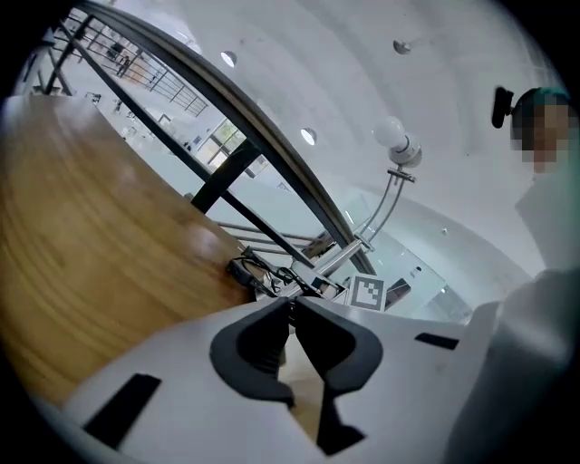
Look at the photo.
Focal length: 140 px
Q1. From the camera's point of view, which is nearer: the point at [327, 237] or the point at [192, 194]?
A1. point at [192, 194]

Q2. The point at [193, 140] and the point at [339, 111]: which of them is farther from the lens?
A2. point at [193, 140]

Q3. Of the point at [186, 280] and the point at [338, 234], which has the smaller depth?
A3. point at [186, 280]

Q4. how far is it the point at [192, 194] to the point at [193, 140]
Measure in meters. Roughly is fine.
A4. 5.9

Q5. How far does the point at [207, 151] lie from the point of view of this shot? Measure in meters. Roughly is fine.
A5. 5.5

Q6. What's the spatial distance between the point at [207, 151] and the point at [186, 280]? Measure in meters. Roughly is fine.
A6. 7.7

